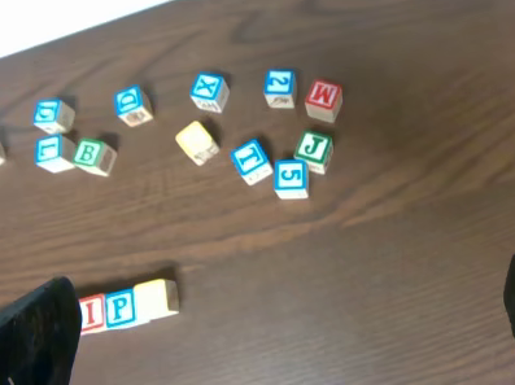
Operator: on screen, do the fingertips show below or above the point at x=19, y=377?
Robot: In the shot, the fingertips are above the point at x=19, y=377.
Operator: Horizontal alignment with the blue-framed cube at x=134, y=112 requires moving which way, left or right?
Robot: Should be left.
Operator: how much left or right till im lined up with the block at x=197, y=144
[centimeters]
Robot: Best guess: 8.6 centimeters left.
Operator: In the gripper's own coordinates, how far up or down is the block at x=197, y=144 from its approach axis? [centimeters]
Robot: The gripper should go 10.4 centimeters down.
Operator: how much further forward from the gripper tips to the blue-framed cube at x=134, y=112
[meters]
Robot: 0.368 meters along the approach axis.
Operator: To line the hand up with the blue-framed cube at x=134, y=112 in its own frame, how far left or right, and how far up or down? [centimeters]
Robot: Shift 16.3 centimeters left and 8.4 centimeters down.
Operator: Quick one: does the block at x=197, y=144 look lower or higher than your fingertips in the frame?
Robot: The block at x=197, y=144 is higher in the frame.
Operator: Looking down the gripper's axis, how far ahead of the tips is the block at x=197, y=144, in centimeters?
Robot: 32.5 centimeters more.
